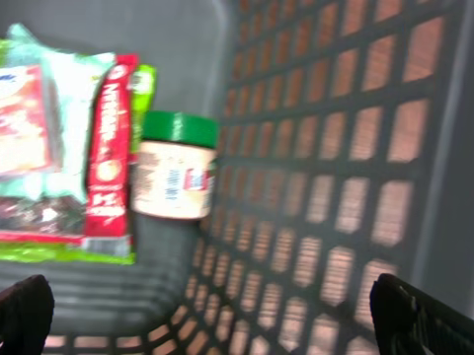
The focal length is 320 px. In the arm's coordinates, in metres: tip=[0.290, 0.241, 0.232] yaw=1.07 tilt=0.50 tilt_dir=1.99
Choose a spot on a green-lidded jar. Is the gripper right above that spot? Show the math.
Green-lidded jar: pixel (174, 181)
Where the gripper would land: (146, 208)
Offset right in the image ~ 0.020 m
Offset up in the image ~ 0.021 m
Image right, in the arm's axes = (cos(yaw), sin(yaw)) = (cos(1.07), sin(1.07)) = (0.480, 0.877)
Image up, in the arm's axes = (-sin(yaw), cos(yaw)) = (-0.877, 0.480)
Move = offset right * image right + offset up * image up = 0.020 * (0.480, 0.877) + 0.021 * (-0.877, 0.480) = (-0.009, 0.028) m
Target = tip + move = (0.290, 0.241) + (-0.009, 0.028) = (0.281, 0.269) m
Distance to move = sqrt((-0.009)**2 + 0.028**2) = 0.029 m
Lined up (within 0.02 m)? 0.029 >= 0.02, so no
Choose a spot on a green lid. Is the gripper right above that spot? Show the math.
Green lid: pixel (178, 127)
Where the gripper would land: (146, 208)
Offset right in the image ~ 0.024 m
Offset up in the image ~ 0.063 m
Image right, in the arm's axes = (cos(yaw), sin(yaw)) = (cos(1.07), sin(1.07)) = (0.480, 0.877)
Image up, in the arm's axes = (-sin(yaw), cos(yaw)) = (-0.877, 0.480)
Move = offset right * image right + offset up * image up = 0.024 * (0.480, 0.877) + 0.063 * (-0.877, 0.480) = (-0.044, 0.051) m
Target = tip + move = (0.290, 0.241) + (-0.044, 0.051) = (0.246, 0.292) m
Distance to move = sqrt((-0.044)**2 + 0.051**2) = 0.067 m
Lined up (within 0.02 m)? 0.067 >= 0.02, so no
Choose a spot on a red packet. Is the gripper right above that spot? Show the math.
Red packet: pixel (106, 222)
Where the gripper would land: (146, 208)
Offset right in the image ~ -0.030 m
Offset up in the image ~ -0.012 m
Image right, in the arm's axes = (cos(yaw), sin(yaw)) = (cos(1.07), sin(1.07)) = (0.480, 0.877)
Image up, in the arm's axes = (-sin(yaw), cos(yaw)) = (-0.877, 0.480)
Move = offset right * image right + offset up * image up = -0.030 * (0.480, 0.877) + (-0.012) * (-0.877, 0.480) = (-0.004, -0.032) m
Target = tip + move = (0.290, 0.241) + (-0.004, -0.032) = (0.286, 0.209) m
Distance to move = sqrt((-0.004)**2 + (-0.032)**2) = 0.032 m
Lined up (within 0.02 m)? 0.032 >= 0.02, so no
